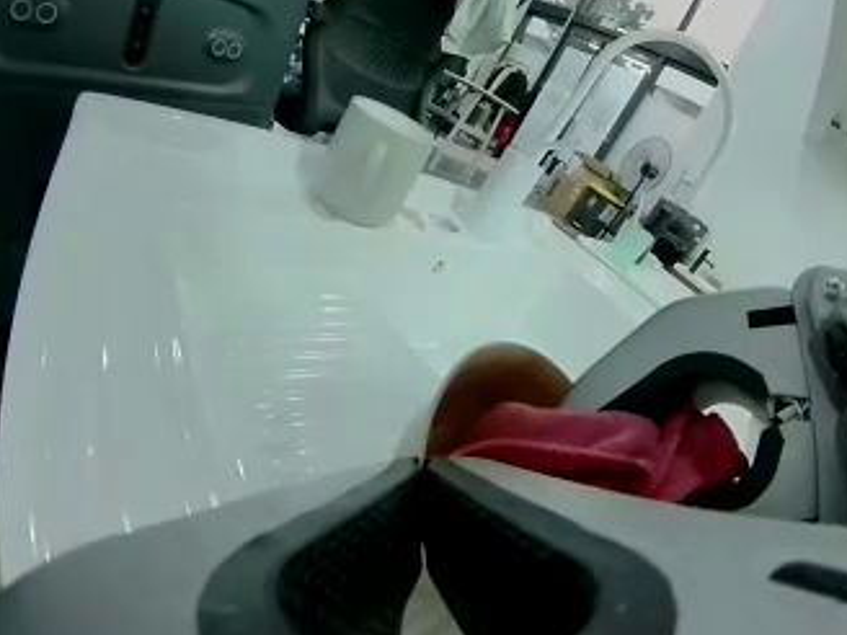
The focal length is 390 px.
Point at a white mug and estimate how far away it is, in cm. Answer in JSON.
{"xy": [375, 151], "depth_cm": 30.8}
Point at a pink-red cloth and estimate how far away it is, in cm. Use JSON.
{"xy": [610, 450], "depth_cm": 11.4}
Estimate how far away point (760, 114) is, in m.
3.20
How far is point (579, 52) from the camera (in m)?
4.79
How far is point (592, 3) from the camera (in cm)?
459.4
